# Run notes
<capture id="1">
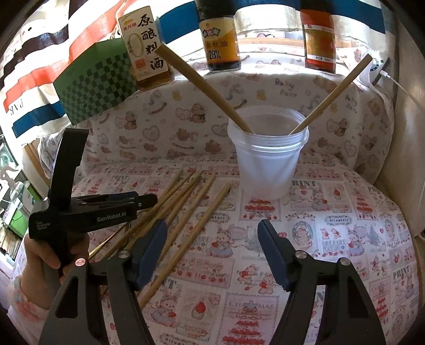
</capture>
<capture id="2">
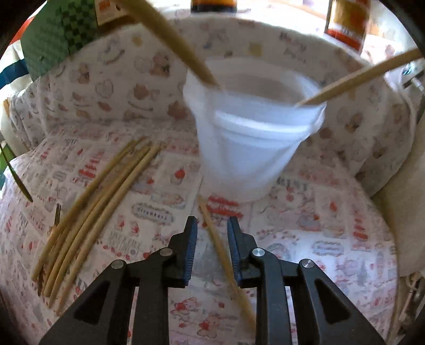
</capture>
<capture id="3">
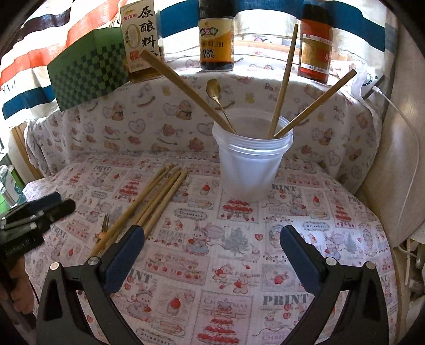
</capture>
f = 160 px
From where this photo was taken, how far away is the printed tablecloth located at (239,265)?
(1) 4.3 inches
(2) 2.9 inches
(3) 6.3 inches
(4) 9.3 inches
(3) 6.3 inches
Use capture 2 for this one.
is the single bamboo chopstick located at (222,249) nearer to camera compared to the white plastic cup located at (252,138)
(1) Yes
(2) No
(2) No
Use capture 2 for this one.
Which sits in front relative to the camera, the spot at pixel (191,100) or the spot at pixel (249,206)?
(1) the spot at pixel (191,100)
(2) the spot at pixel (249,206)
(1) the spot at pixel (191,100)
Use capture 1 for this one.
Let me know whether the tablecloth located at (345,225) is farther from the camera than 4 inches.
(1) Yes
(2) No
(1) Yes
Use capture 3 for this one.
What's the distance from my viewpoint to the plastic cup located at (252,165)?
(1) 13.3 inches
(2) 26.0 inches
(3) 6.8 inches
(3) 6.8 inches
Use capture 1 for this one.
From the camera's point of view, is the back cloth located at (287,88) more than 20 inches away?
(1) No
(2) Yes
(1) No
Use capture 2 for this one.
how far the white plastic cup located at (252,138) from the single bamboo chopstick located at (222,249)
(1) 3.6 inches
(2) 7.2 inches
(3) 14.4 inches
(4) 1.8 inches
(1) 3.6 inches
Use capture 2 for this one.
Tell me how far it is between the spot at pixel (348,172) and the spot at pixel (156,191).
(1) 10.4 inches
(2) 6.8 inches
(1) 10.4 inches
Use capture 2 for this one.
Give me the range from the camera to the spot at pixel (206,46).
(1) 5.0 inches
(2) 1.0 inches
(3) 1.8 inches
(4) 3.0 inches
(1) 5.0 inches
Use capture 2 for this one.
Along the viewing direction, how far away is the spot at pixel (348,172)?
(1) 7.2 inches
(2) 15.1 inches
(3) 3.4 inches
(1) 7.2 inches
